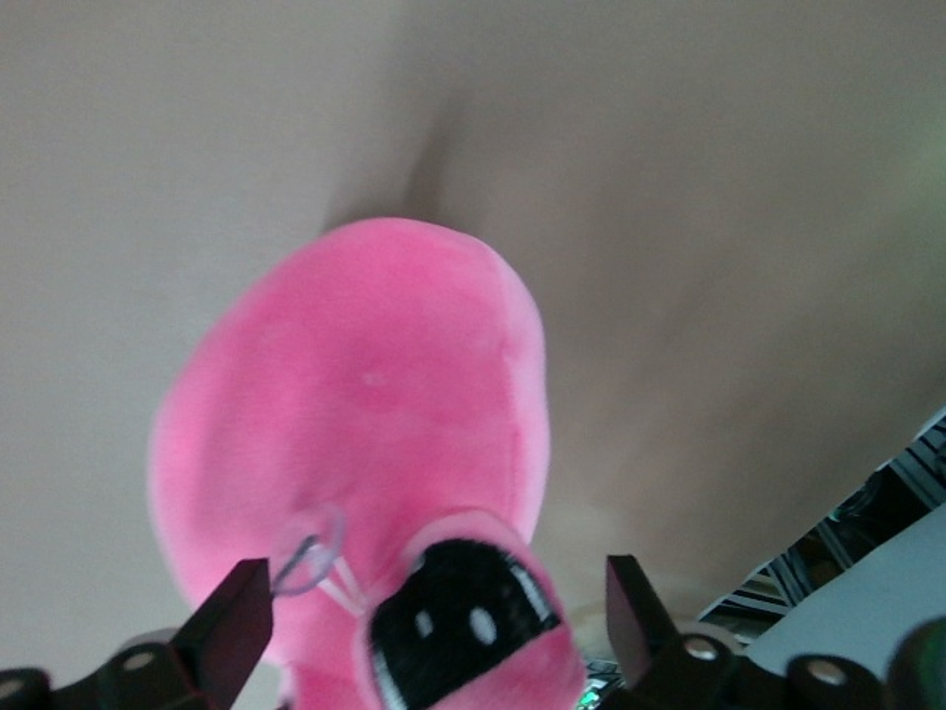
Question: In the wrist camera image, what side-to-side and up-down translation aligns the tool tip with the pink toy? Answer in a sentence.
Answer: The sideways and vertical offset from the gripper's axis to the pink toy is 48 mm to the left and 13 mm up.

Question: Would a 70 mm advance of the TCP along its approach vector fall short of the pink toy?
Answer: yes

